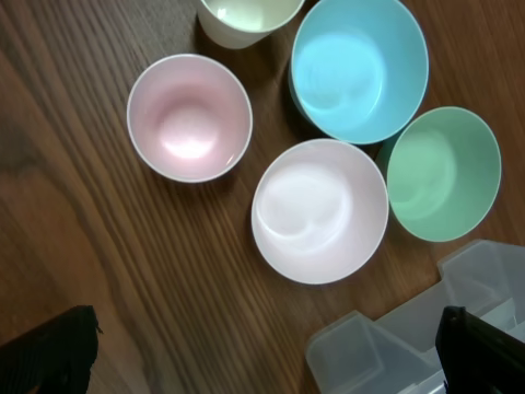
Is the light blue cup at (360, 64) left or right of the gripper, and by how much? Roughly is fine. Right 8 cm
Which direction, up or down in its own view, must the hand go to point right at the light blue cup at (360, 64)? Up
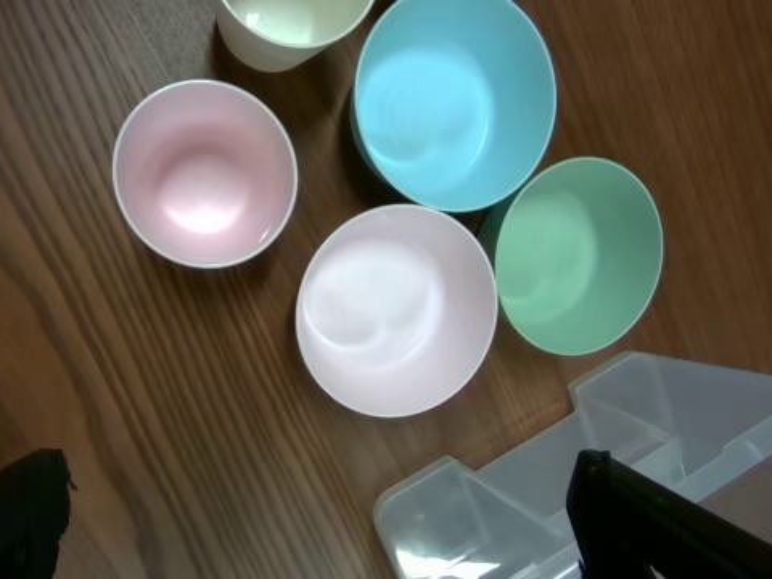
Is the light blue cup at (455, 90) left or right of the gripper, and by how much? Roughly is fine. Right 8 cm
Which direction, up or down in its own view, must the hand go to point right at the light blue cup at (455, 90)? Up
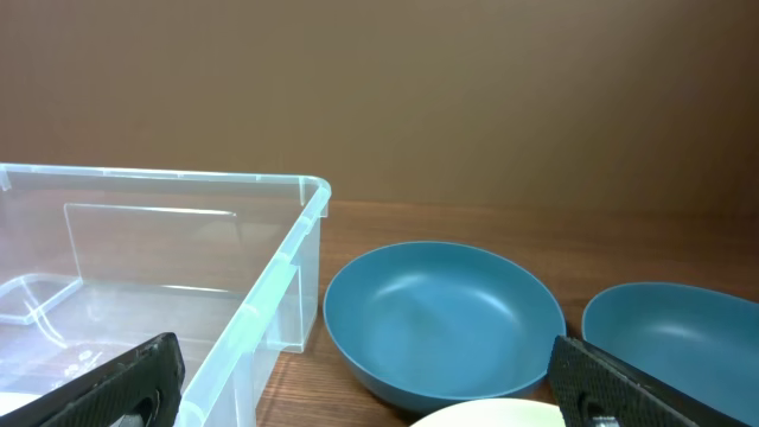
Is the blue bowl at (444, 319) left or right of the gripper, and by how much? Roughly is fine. Right 7 cm
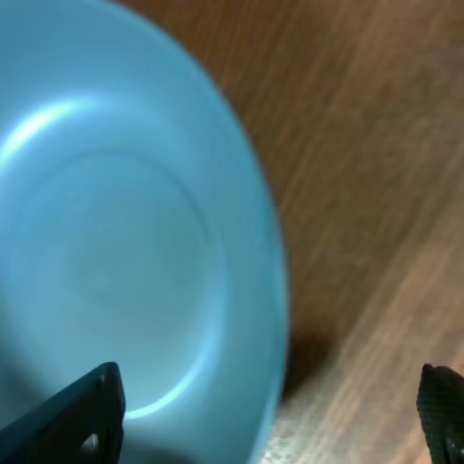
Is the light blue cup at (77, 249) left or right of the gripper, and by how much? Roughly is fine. Left 9 cm
